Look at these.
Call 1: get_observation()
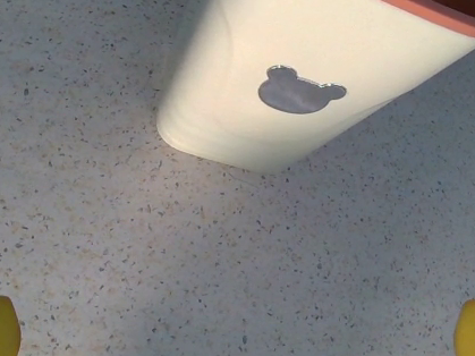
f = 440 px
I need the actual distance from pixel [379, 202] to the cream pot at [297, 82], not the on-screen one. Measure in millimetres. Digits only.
201
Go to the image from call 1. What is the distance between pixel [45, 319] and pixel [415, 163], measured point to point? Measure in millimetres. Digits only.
350
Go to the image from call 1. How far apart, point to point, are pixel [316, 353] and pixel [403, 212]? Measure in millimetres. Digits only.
156
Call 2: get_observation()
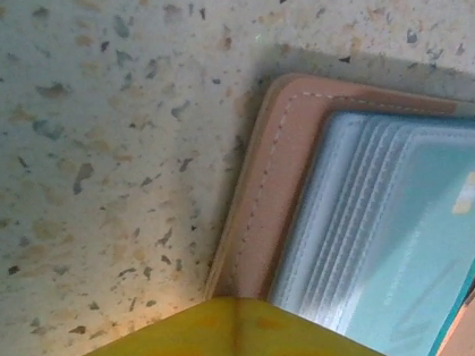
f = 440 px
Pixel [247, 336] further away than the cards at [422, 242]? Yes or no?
No.
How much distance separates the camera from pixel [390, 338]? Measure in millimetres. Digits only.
115
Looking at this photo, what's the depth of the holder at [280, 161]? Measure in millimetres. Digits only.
82
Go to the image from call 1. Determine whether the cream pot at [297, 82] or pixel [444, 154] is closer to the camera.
cream pot at [297, 82]
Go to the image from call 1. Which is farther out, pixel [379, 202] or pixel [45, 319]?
pixel [379, 202]
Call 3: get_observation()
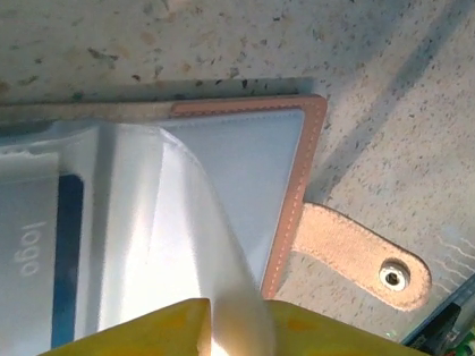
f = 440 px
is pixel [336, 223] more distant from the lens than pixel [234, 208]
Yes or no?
Yes.
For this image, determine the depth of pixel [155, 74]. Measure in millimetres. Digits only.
98
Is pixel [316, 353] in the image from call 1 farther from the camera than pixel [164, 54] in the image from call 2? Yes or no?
Yes.
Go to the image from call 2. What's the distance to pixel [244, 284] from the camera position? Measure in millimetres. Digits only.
91
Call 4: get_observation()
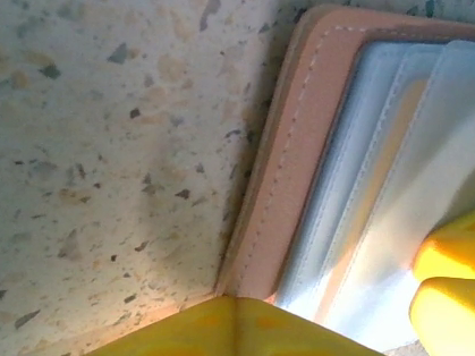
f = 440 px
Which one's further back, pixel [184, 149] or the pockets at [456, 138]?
pockets at [456, 138]
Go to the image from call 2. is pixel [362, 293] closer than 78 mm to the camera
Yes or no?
No.
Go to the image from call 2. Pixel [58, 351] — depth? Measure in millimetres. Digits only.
76
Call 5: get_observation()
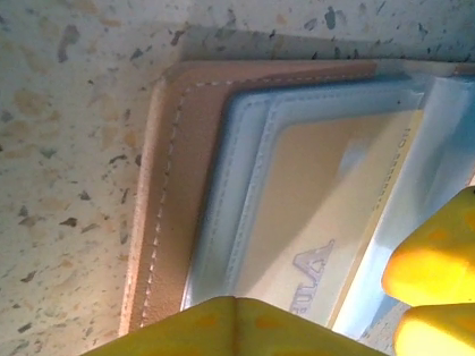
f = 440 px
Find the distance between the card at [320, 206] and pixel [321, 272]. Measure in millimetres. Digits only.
26
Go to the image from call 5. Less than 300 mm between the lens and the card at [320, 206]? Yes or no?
Yes.
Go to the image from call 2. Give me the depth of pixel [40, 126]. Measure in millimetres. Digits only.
58
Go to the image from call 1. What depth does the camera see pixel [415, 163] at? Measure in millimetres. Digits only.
435
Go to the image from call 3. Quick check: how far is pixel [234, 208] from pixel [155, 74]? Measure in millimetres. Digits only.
52
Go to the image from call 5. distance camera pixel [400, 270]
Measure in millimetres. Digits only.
124
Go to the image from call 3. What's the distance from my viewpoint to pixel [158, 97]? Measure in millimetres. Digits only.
101
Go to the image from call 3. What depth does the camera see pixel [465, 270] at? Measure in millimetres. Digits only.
447
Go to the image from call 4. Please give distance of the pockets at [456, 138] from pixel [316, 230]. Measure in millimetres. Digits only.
42
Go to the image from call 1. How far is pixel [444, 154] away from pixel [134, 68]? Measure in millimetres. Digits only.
320
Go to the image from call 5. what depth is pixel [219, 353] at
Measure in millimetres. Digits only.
68
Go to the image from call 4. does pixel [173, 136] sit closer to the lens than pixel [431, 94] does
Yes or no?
Yes.
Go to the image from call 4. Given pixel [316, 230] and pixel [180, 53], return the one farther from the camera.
pixel [316, 230]
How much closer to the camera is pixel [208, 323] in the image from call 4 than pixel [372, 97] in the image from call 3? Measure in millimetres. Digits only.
90
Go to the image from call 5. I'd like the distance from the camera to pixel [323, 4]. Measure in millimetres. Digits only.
86
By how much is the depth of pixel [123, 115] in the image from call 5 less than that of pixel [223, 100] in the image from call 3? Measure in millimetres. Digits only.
45
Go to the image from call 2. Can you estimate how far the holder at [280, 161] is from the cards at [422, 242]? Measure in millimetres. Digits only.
43
